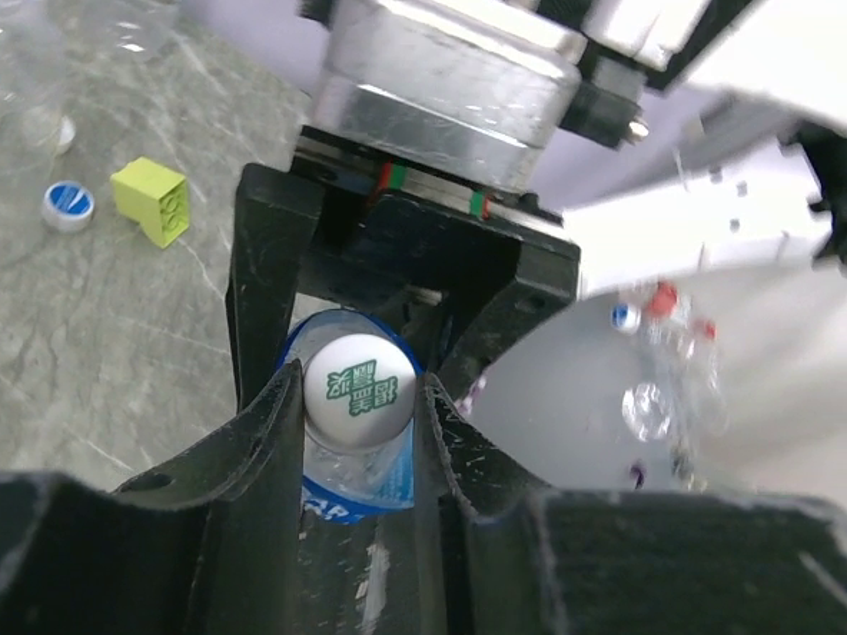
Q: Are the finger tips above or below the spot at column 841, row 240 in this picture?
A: below
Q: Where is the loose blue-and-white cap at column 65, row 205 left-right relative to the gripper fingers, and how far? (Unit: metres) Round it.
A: left 0.21 metres
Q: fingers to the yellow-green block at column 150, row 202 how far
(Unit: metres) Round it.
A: 0.30 metres
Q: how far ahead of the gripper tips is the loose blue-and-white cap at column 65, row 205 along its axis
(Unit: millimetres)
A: 208 millimetres
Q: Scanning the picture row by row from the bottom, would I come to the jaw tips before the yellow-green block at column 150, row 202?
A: yes
